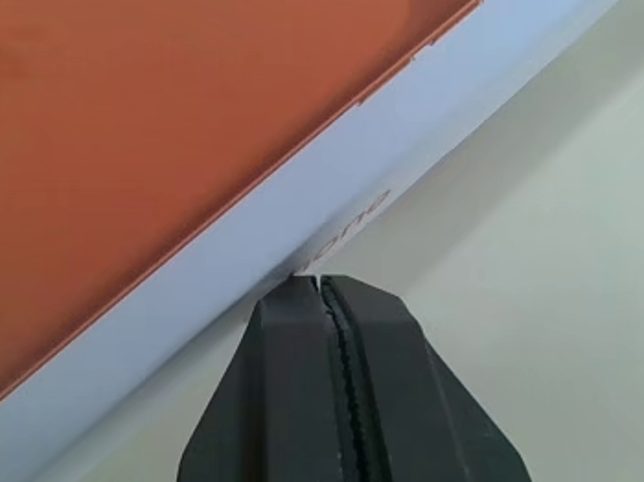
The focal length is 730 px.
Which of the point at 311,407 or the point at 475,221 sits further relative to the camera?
the point at 475,221

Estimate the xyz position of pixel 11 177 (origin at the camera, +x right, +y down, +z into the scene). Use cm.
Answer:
(-3.7, -0.8, 8.4)

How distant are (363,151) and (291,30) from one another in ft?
0.06

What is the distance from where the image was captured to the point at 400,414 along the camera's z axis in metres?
0.07

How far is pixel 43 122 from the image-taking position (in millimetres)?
86

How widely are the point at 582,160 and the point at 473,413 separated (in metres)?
0.09

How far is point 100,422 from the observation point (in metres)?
0.08

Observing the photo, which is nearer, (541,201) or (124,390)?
(124,390)

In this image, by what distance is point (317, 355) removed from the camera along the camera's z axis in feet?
0.24

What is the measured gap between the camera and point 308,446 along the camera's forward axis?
2.47 inches

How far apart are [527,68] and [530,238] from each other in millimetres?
46

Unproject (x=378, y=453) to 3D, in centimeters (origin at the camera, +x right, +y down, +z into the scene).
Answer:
(0.5, 1.9, 6.4)

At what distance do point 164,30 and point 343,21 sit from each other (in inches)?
0.92

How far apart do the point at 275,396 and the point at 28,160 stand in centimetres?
4.3

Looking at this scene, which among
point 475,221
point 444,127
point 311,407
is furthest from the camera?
point 475,221

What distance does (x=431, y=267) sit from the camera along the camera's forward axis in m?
0.14

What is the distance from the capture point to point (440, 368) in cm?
7.4

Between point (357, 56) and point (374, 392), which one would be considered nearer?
point (374, 392)

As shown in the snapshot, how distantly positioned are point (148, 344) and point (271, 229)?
2.0cm

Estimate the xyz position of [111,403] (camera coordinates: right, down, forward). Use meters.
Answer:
(-0.023, 0.018, 0.078)

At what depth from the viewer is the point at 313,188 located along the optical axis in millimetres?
88

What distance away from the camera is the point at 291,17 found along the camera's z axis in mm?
95

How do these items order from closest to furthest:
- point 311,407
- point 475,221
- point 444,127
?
point 311,407, point 444,127, point 475,221
